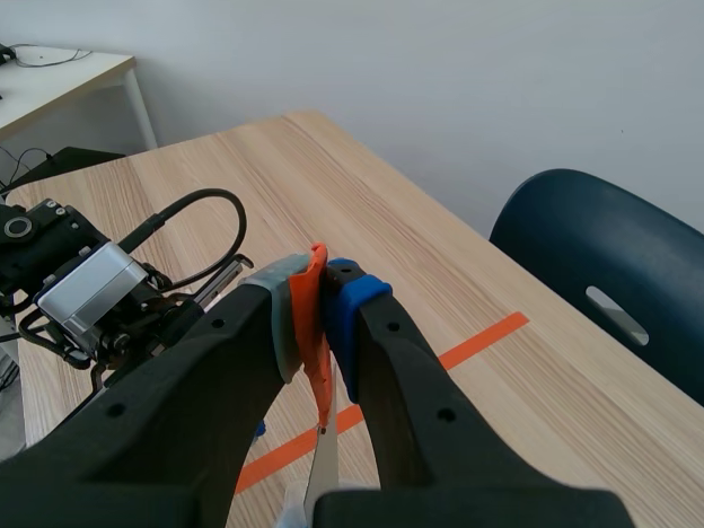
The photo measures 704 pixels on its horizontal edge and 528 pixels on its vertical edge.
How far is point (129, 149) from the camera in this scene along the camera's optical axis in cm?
135.9

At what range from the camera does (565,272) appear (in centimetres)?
64.9

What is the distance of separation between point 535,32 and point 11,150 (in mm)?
1451

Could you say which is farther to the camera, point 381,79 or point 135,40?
point 135,40

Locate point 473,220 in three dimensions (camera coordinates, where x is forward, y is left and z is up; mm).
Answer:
(1043, -288, 103)

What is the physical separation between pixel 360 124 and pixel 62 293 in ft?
2.783

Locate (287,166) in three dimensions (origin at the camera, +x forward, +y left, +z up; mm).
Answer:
(799, 117, 176)

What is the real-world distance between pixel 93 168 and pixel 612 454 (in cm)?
90.7

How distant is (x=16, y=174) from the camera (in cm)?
135.3

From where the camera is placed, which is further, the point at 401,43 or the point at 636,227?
the point at 401,43

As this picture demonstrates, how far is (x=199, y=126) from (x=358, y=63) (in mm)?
535

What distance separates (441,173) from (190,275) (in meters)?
0.623

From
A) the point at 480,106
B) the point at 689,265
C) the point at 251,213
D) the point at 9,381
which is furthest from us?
the point at 9,381

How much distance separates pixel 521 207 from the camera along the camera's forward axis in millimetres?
676

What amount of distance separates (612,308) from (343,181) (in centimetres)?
45.8

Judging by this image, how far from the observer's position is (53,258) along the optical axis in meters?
0.288

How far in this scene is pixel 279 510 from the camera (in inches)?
15.14

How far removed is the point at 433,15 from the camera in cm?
79.3

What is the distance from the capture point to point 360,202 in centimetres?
70.9

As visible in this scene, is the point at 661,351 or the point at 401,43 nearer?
the point at 661,351

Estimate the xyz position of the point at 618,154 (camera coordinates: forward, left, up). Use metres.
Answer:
(0.770, -0.475, 0.196)

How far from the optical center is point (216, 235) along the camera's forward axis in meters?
0.664

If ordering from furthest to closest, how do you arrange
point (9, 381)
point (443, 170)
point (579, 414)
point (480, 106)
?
point (9, 381)
point (443, 170)
point (480, 106)
point (579, 414)
